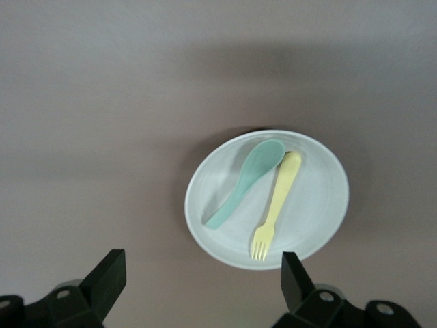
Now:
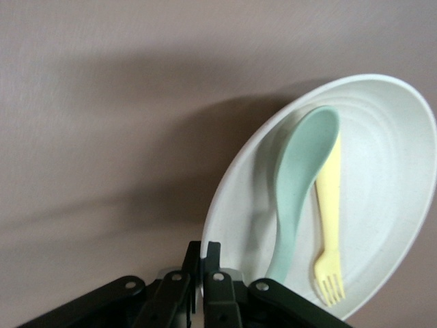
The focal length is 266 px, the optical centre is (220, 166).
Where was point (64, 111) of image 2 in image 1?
[181, 59]
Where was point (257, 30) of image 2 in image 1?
[300, 33]
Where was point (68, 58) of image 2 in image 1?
[191, 31]
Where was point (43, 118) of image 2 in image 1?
[170, 61]
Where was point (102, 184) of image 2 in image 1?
[189, 105]
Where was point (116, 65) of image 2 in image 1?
[214, 39]
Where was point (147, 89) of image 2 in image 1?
[227, 56]
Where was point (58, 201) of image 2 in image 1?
[165, 108]
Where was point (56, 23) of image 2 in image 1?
[190, 12]
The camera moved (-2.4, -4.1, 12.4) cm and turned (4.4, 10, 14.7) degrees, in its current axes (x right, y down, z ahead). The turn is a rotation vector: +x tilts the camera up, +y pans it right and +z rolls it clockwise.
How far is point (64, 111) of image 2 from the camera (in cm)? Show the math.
Same point in image 1: (181, 59)
Lens distortion: small
With the camera's turn undone = (181, 59) rotated by (-4.4, -10, -14.7) degrees = (110, 97)
Shift in x = 110 - 64 = 46 px
Pixels from centre = 110 - 220 = -110 px
Depth = (focal length × move right - pixels from centre × move ahead) / shift = (266 × (-2.4) - (-110) × 12.4) / 46 = (-638.4 - (-1364)) / 46 = 725.6 / 46 = 15.8 cm
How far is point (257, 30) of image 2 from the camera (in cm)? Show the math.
Same point in image 1: (300, 33)
Lens distortion: small
With the camera's turn undone = (300, 33) rotated by (-4.4, -10, -14.7) degrees = (219, 51)
Shift in x = 219 - 257 = -38 px
Pixels from centre = 219 - 220 = -1 px
Depth = (focal length × move right - pixels from centre × move ahead) / shift = (266 × (-2.4) - (-1) × 12.4) / (-38) = (-638.4 - (-12.4)) / (-38) = -626 / (-38) = 16.5 cm
